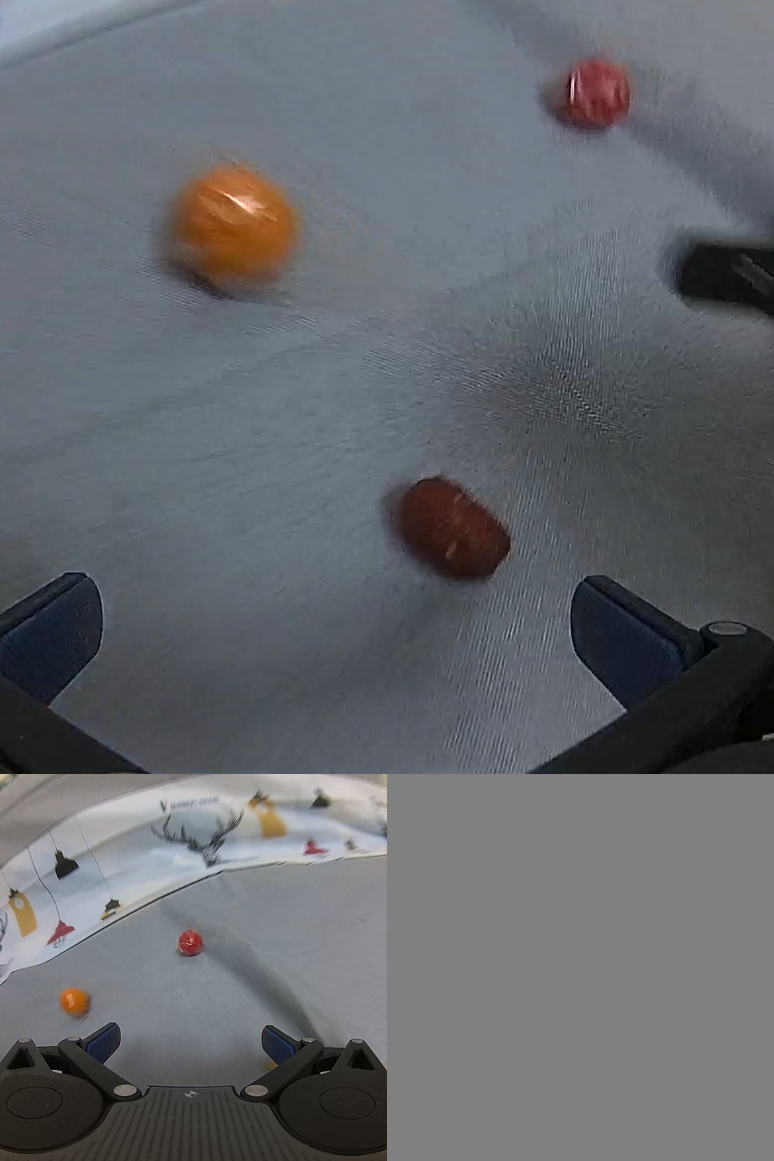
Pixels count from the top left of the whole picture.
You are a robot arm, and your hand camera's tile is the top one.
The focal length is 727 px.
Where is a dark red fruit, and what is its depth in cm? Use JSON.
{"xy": [452, 527], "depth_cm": 19.3}
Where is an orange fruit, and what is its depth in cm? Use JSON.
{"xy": [232, 231], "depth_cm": 21.5}
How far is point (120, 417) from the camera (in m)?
0.21
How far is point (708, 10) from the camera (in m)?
0.34
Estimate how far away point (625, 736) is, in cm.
6.8
